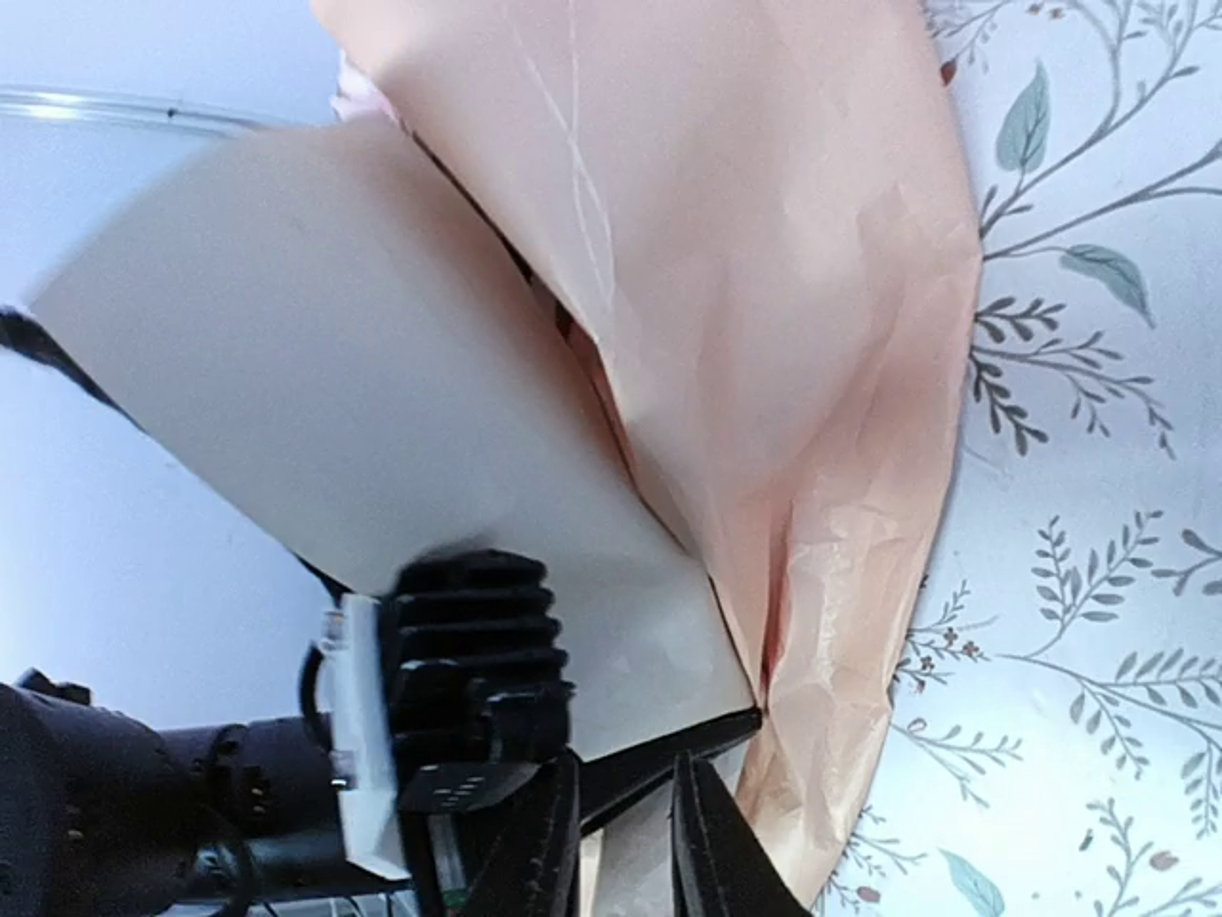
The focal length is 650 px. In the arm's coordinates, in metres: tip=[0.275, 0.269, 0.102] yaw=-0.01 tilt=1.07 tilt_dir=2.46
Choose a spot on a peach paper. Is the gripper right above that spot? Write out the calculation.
Peach paper: pixel (778, 125)
Spot straight below the gripper: (928, 681)
Gap right in the image ≈ 0.009 m, ignoring height (the point only appears left of the landing spot because of the viewpoint)
Gap up in the image ≈ 0.125 m
Image right, in the arm's axes = (cos(yaw), sin(yaw)) = (cos(-0.01), sin(-0.01)) = (1.000, -0.010)
Image up, in the arm's axes = (-sin(yaw), cos(yaw)) = (0.010, 1.000)
Move = gap right * image right + gap up * image up = 0.009 * (1.000, -0.010) + 0.125 * (0.010, 1.000) = (0.010, 0.125) m
New position = tip + move = (0.275, 0.269) + (0.010, 0.125) = (0.285, 0.394) m
Distance to move = sqrt(0.010^2 + 0.125^2) = 0.125 m
Lined up (within 0.02 m)? 0.125 >= 0.02, so no
